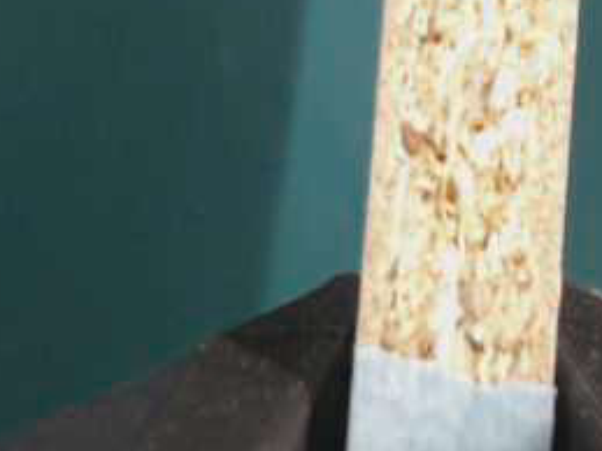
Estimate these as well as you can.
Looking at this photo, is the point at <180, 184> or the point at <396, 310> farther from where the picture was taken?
the point at <180, 184>
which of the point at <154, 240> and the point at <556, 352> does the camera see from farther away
the point at <154, 240>
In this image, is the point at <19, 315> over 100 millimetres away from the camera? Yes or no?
yes
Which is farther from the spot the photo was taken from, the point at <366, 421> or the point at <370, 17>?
the point at <370, 17>
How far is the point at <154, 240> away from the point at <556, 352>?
~123 millimetres
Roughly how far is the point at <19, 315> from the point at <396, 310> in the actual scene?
~133 millimetres
